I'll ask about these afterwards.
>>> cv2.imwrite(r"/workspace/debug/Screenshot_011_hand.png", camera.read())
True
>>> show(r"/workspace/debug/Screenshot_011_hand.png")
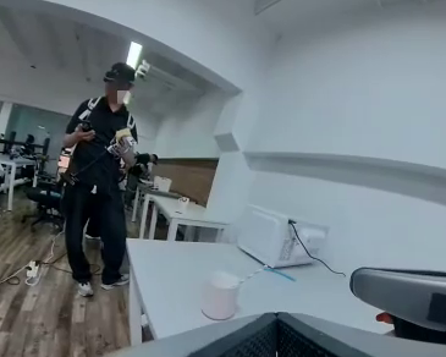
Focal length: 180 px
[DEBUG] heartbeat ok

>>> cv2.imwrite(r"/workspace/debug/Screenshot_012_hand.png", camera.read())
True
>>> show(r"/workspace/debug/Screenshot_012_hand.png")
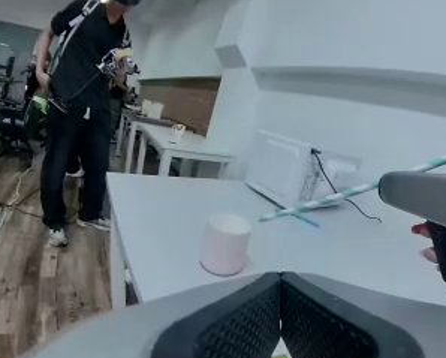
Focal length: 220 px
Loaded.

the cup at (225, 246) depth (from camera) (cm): 38.1
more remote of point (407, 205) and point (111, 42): point (111, 42)
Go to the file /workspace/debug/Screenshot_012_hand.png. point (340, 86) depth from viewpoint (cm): 122.5
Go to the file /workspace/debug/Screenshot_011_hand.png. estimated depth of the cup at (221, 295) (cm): 35.2
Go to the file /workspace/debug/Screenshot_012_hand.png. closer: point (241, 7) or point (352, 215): point (352, 215)
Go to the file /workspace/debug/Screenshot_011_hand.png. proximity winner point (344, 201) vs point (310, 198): point (344, 201)
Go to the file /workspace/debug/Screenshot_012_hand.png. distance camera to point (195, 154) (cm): 155.3
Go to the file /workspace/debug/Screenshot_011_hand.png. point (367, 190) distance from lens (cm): 97.4
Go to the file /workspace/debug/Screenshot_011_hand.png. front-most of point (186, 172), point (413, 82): point (413, 82)
